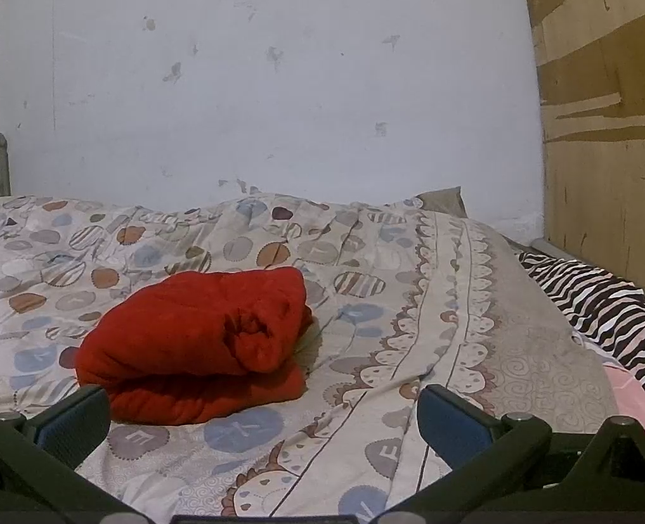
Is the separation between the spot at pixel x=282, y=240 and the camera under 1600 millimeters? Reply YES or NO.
YES
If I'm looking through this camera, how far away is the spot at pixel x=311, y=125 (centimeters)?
approx. 169.1 centimeters
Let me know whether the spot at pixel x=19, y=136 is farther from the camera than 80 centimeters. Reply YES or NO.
YES
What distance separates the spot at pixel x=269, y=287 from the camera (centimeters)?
approx. 50.1 centimeters
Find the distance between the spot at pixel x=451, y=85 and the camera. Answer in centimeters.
approx. 160.1 centimeters
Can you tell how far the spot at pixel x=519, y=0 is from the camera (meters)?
approx. 1.497 meters
